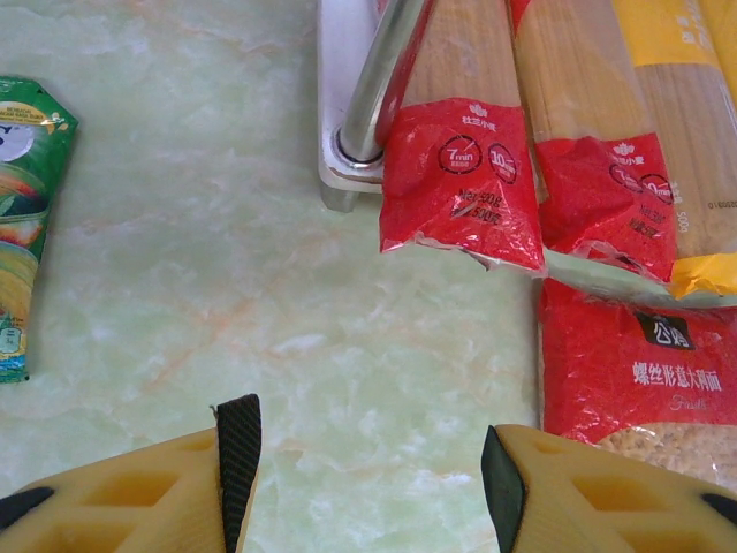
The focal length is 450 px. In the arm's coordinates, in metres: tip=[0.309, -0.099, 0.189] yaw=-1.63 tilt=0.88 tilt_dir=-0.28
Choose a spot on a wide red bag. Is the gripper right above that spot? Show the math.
Wide red bag: at (633, 369)
Going straight down, the gripper lands at: (294, 427)
Offset right in the image ≈ 0.199 m
Offset up in the image ≈ 0.037 m
Image right, in the arm's axes = (cos(yaw), sin(yaw)) = (cos(-1.63), sin(-1.63)) = (-0.059, -0.998)
Image up, in the arm's axes = (-sin(yaw), cos(yaw)) = (0.998, -0.059)
Move = offset right × image right + offset up × image up = 0.199 × (-0.059, -0.998) + 0.037 × (0.998, -0.059) = (0.025, -0.201) m
Target = tip + move = (0.309, -0.099) + (0.025, -0.201) = (0.334, -0.300) m
Distance to move = √(0.025² + (-0.201)²) = 0.203 m
Lined up (within 0.02 m)? 0.203 ≥ 0.02, so no
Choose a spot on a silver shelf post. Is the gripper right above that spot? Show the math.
Silver shelf post: at (380, 81)
Going straight down, the gripper lands at: (294, 427)
Offset right in the image ≈ 0.012 m
Offset up in the image ≈ 0.131 m
Image right, in the arm's axes = (cos(yaw), sin(yaw)) = (cos(-1.63), sin(-1.63)) = (-0.059, -0.998)
Image up, in the arm's axes = (-sin(yaw), cos(yaw)) = (0.998, -0.059)
Move = offset right × image right + offset up × image up = 0.012 × (-0.059, -0.998) + 0.131 × (0.998, -0.059) = (0.130, -0.020) m
Target = tip + move = (0.309, -0.099) + (0.130, -0.020) = (0.439, -0.119) m
Distance to move = √(0.130² + (-0.020)²) = 0.132 m
Lined up (within 0.02 m)? 0.132 ≥ 0.02, so no
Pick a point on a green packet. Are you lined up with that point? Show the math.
Green packet: at (23, 230)
Going straight down, the gripper lands at: (294, 427)
Offset right in the image ≈ -0.148 m
Offset up in the image ≈ 0.092 m
Image right, in the arm's axes = (cos(yaw), sin(yaw)) = (cos(-1.63), sin(-1.63)) = (-0.059, -0.998)
Image up, in the arm's axes = (-sin(yaw), cos(yaw)) = (0.998, -0.059)
Move = offset right × image right + offset up × image up = -0.148 × (-0.059, -0.998) + 0.092 × (0.998, -0.059) = (0.101, 0.142) m
Target = tip + move = (0.309, -0.099) + (0.101, 0.142) = (0.410, 0.043) m
Distance to move = √(0.101² + 0.142²) = 0.174 m
Lined up (within 0.02 m)? 0.174 ≥ 0.02, so no
